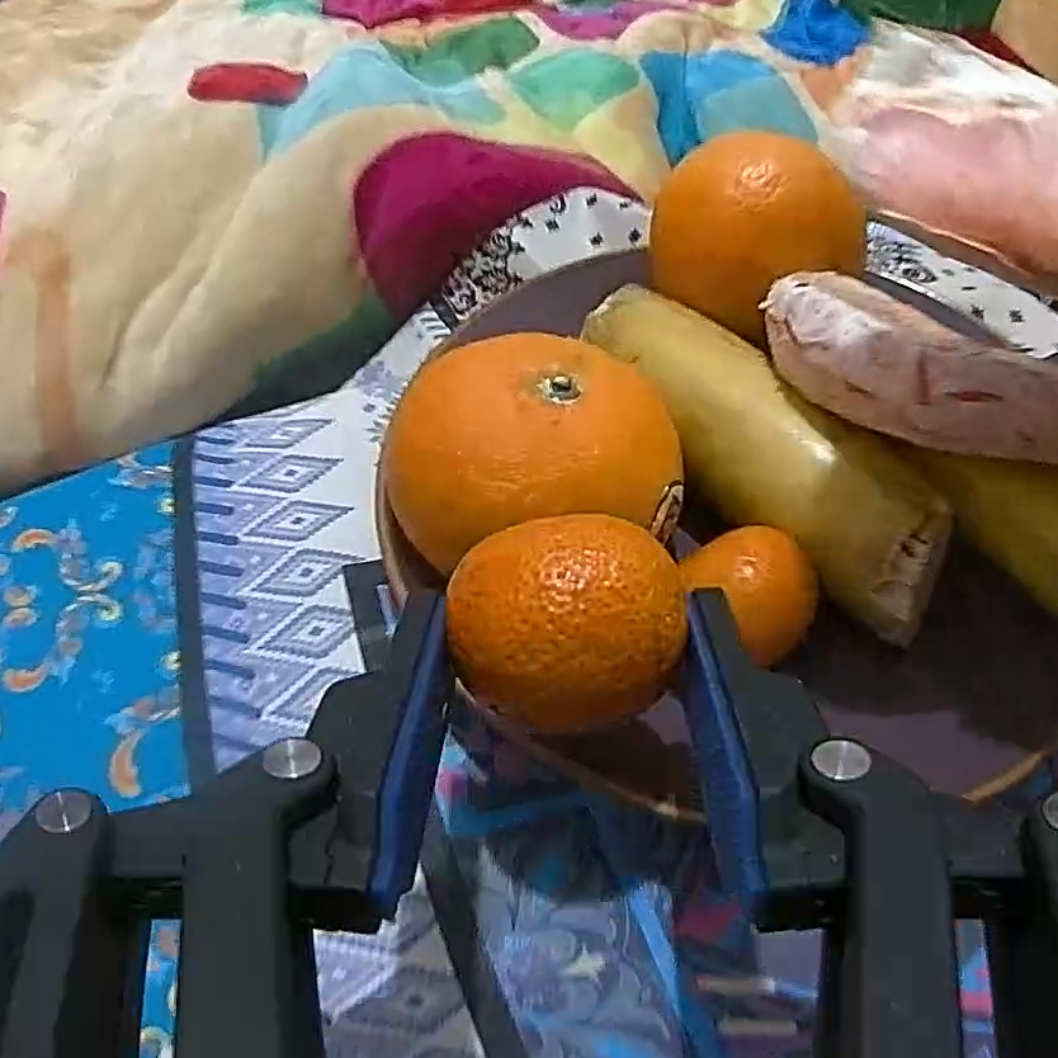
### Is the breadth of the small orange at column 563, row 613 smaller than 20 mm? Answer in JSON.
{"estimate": false}

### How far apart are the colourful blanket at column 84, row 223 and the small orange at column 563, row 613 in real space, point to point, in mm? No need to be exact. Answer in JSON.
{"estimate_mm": 391}

